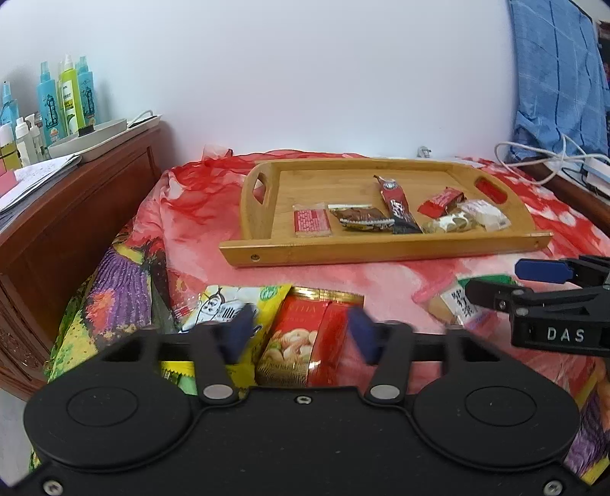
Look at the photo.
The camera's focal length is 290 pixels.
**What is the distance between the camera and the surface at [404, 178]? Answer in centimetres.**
The depth is 41.4cm.

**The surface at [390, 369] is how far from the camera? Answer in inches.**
It's about 2.7in away.

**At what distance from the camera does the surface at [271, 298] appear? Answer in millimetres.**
About 188mm.

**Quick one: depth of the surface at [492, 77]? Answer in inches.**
Close to 21.3in.

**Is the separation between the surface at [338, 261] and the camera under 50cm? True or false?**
True.

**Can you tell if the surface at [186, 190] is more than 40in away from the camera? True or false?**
False.

